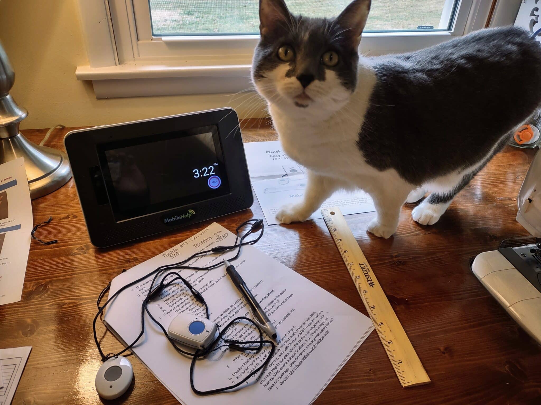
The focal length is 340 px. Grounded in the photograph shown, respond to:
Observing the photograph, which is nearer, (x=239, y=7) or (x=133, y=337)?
(x=133, y=337)

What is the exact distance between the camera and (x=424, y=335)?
0.58 metres

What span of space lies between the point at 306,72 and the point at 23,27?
2.90 ft

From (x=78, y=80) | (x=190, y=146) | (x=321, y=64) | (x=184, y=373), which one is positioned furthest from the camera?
(x=78, y=80)

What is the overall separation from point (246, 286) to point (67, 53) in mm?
907

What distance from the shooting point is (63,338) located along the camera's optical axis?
548 millimetres

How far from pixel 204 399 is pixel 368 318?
30cm

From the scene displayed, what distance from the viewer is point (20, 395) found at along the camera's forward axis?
0.47 metres

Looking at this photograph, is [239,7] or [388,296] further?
[239,7]

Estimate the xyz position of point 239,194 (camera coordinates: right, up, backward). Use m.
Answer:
(-0.08, 0.02, -0.83)

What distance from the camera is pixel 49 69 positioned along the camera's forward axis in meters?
1.03

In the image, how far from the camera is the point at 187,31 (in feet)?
3.76

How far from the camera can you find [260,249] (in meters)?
0.74

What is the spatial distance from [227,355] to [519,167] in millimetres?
1052

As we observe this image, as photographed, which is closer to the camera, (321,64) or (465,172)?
(321,64)

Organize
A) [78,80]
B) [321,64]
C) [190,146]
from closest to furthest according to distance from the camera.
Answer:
[321,64] → [190,146] → [78,80]

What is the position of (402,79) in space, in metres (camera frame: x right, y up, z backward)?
(0.28, 0.26, -0.71)

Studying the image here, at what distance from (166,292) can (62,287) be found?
20 centimetres

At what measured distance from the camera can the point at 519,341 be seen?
1.88 feet

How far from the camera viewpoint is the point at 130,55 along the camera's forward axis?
3.54 ft

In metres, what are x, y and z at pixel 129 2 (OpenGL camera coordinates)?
(-0.42, 0.59, -1.00)

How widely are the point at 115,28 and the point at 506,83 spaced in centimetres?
106

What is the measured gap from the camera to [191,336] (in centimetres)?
53
